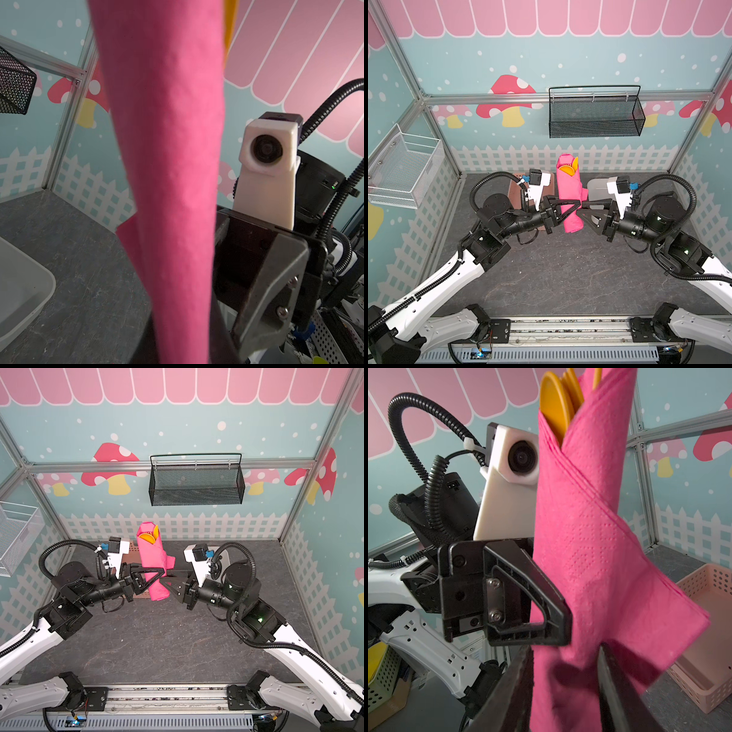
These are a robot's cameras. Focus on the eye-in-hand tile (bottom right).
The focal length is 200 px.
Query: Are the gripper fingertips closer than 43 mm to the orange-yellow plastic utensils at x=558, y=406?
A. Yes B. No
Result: B
